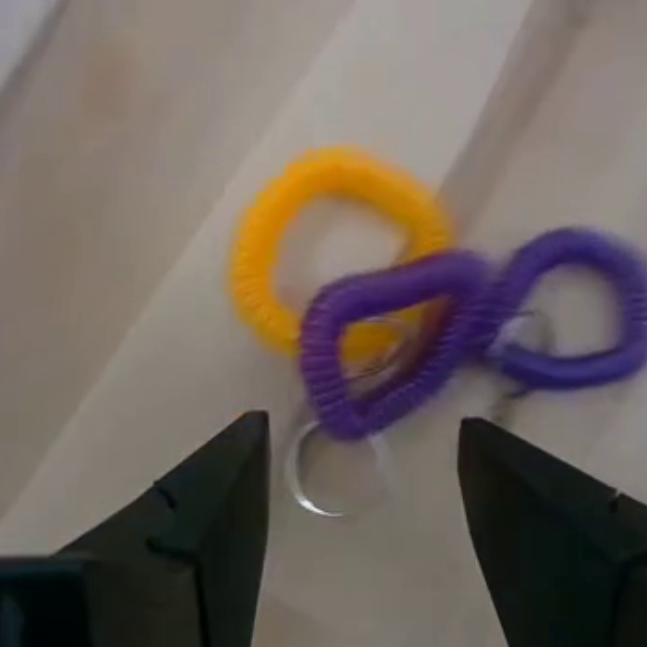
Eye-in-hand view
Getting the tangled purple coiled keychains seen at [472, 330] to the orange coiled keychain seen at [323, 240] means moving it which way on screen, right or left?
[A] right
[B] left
B
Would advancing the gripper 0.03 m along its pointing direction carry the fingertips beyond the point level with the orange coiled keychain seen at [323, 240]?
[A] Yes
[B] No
B
